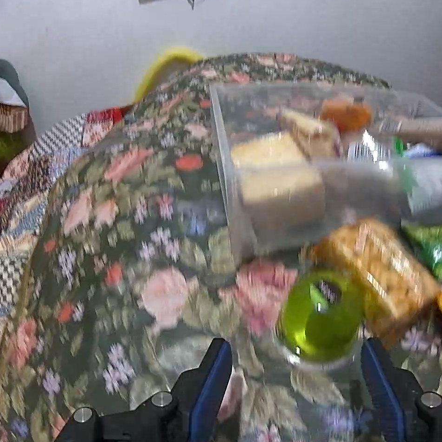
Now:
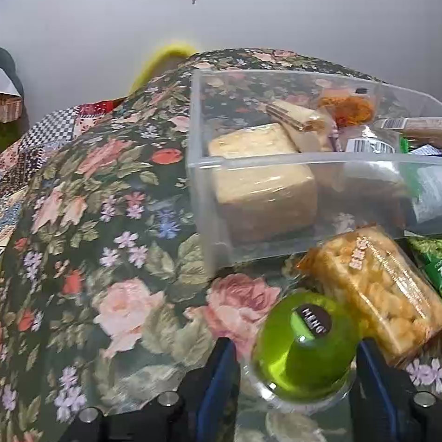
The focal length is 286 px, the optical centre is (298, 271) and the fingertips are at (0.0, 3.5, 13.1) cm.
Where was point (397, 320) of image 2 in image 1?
[394, 291]
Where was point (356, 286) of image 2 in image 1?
[360, 265]
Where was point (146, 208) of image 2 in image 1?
[176, 209]
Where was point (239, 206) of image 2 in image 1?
[260, 204]
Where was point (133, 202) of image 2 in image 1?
[163, 203]
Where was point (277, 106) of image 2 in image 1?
[286, 116]
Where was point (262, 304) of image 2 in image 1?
[283, 284]
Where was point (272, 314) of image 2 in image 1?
[293, 289]
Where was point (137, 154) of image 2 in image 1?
[160, 161]
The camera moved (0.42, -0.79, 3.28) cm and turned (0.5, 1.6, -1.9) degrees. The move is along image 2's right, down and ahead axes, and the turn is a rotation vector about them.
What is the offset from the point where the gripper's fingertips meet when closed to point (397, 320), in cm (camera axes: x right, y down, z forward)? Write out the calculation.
Match in image 1: (394, 291)
Lens distortion: small
With the camera's turn undone = (394, 291) rotated by (-0.5, -1.6, 1.9) degrees = (385, 296)
Disparity in y = 296 − 320 = -24 px
Pixels from centre = 296 − 271 = 25 px
Depth = (focal length × move down − pixels from centre × move ahead) ÷ disparity = (286 × (-0.79) − 25 × 3.28) ÷ (-24) = (-225.94 − 82) ÷ (-24) = -307.94 ÷ (-24) = 12.8 cm
Right of the camera ≈ 4.7 cm
Down from the camera ≈ 2.3 cm
Offset = (right, down, depth) − fingertips = (4.7, 2.3, 12.8) − (0.0, 3.5, 13.1) = (4.7, -1.2, -0.3) cm
Between the fingers? maybe
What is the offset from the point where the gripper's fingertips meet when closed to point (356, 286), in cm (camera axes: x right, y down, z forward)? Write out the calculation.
Match in image 1: (360, 265)
Lens distortion: small
With the camera's turn undone = (360, 265) rotated by (-0.5, -1.6, 1.9) degrees = (352, 269)
Disparity in y = 269 − 286 = -17 px
Pixels from centre = 269 − 271 = -2 px
Depth = (focal length × move down − pixels from centre × move ahead) ÷ disparity = (286 × (-0.79) − (-2) × 3.28) ÷ (-17) = (-225.94 − (-6.56)) ÷ (-17) = -219.38 ÷ (-17) = 12.9 cm
Right of the camera = (x − centre x) × depth ÷ focal length = (356 − 298) × 12.9 ÷ 286 = 2.6 cm
Down from the camera = (y − centre y) × depth ÷ focal length = (286 − 271) × 12.9 ÷ 286 = 0.7 cm
Offset = (right, down, depth) − fingertips = (2.6, 0.7, 12.9) − (0.0, 3.5, 13.1) = (2.6, -2.8, -0.2) cm
Between the fingers? no
